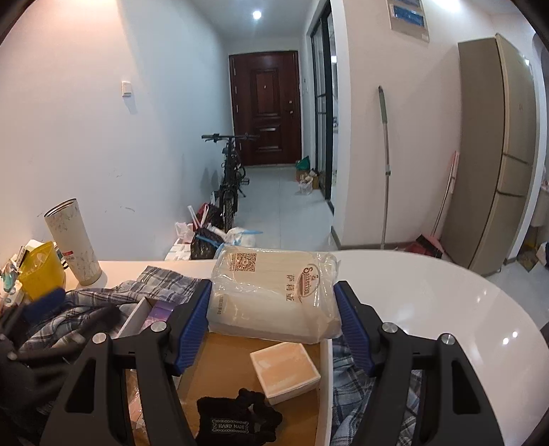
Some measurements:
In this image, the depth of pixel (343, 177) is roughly 56.5 inches.
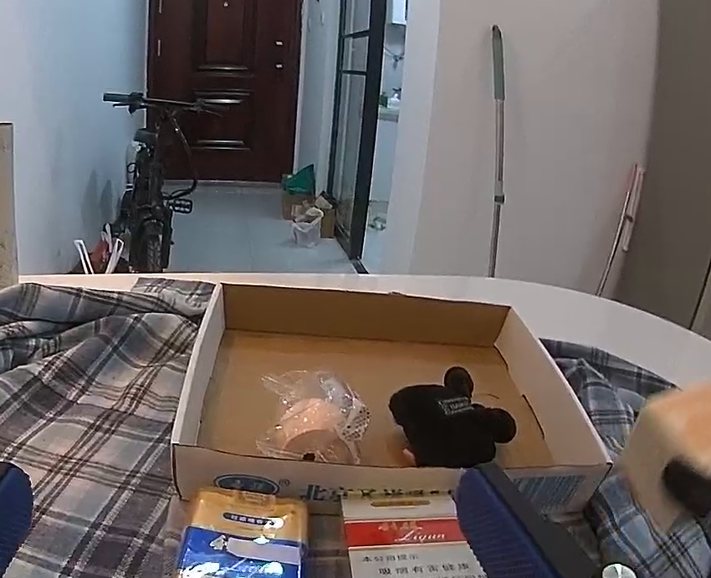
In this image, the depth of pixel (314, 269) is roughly 102.1 inches.
